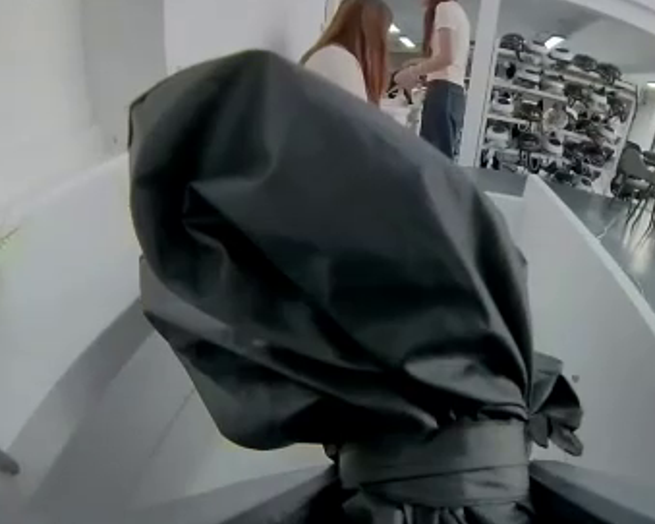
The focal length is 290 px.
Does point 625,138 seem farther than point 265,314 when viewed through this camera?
Yes

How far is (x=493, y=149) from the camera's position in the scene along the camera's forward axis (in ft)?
12.074

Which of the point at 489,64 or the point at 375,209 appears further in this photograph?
the point at 489,64

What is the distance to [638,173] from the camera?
2.031 metres

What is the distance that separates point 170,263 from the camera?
0.334 ft

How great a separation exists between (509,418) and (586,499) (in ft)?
0.114

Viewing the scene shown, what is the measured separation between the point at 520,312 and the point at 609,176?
5.012m

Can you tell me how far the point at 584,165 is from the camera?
308.0 centimetres

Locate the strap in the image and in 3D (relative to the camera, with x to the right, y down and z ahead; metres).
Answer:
[429,463], at (0.027, 0.059, 0.068)

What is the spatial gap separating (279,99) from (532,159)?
4607mm

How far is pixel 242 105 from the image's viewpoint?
89 mm

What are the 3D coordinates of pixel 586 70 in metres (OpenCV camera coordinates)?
(3.035, -2.781, 2.602)

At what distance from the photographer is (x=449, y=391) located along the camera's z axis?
7.3cm

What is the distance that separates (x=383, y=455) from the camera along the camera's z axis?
0.077 m

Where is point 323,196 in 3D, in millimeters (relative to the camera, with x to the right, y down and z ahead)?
(-1, -18, 84)

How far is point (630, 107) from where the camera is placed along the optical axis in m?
2.468

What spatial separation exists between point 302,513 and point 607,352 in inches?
6.88
